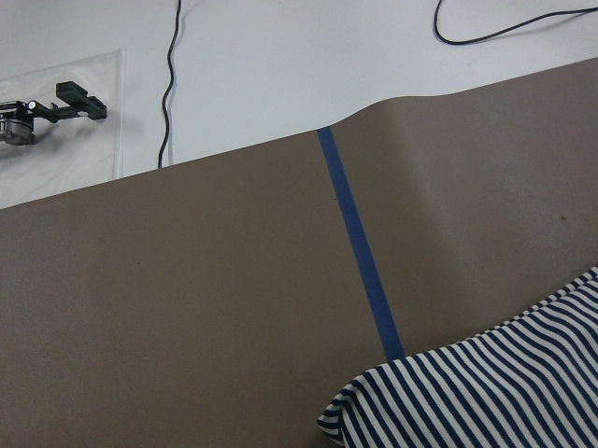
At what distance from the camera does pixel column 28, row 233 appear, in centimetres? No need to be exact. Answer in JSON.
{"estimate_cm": 32}
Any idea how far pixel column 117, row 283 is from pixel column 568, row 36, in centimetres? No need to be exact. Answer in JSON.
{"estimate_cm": 52}
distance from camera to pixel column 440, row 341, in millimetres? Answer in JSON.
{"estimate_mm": 236}
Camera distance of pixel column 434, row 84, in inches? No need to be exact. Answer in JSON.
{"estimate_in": 18}
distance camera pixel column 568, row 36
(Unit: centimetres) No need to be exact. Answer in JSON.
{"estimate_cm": 47}
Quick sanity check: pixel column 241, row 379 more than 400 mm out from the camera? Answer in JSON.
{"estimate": false}
